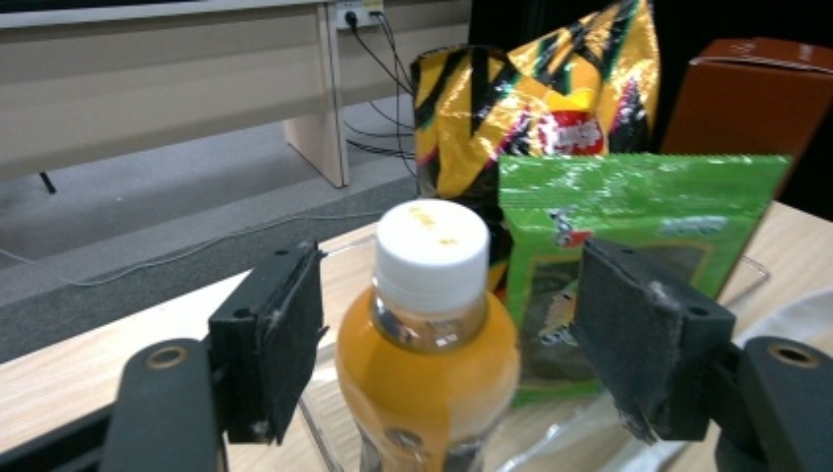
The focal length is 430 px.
Input: I need the actual distance from the orange bottle at (427, 347) to the white cap at (433, 233), not the on-screen one.
Output: Approximately 3.1cm
Input: Would you say the white cap at (433, 233) or the snack bag at (674, 205) is farther from the camera?
Output: The snack bag
Input: Quick one: depth of the orange bottle at (427, 347)?
Output: Approximately 11.5cm
Input: Not the length, the width: how wide is the white cap at (433, 233)?
Output: Approximately 2.7cm
Input: Can you tell how far the brown carton at (755, 93) is from the camera?
Output: Approximately 17.0cm
